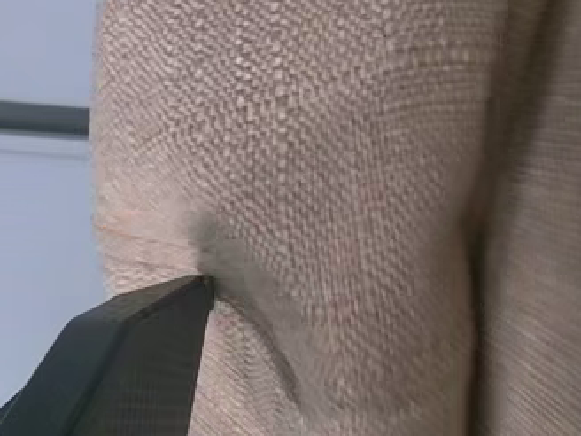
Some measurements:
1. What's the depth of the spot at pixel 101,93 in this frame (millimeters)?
115 mm
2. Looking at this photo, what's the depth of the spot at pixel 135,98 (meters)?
0.104 m
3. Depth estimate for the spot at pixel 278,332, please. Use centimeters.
9.4 cm
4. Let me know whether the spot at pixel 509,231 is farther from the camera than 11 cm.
No
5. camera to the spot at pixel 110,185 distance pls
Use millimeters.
121 mm
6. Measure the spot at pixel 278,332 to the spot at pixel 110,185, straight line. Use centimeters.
4.4 cm
